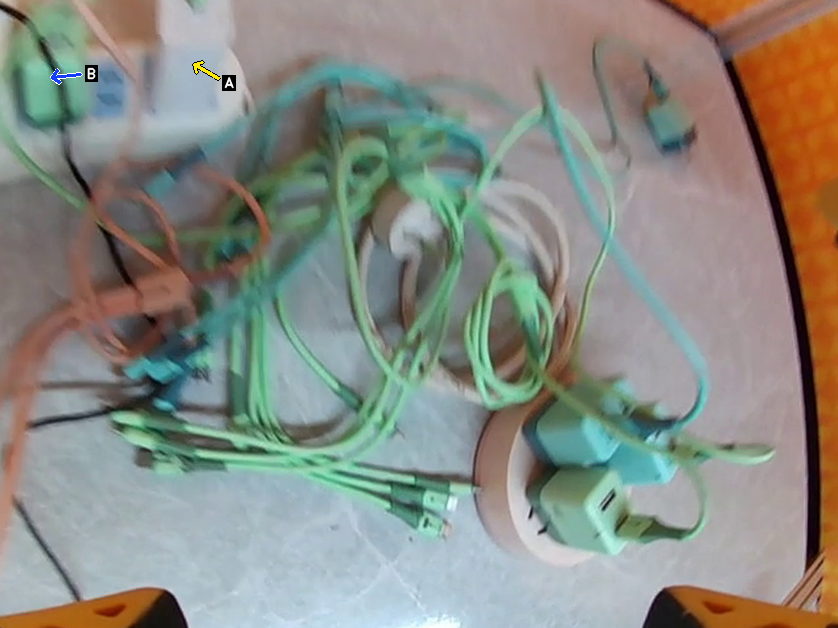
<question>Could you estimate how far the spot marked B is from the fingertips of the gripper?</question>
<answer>About 7.6 in</answer>
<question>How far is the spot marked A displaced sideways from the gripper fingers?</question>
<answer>Left 3.0 in</answer>
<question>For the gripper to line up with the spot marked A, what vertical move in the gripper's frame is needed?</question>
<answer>Up 3.7 in</answer>
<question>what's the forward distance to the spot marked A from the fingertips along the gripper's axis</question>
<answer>About 5.5 in</answer>
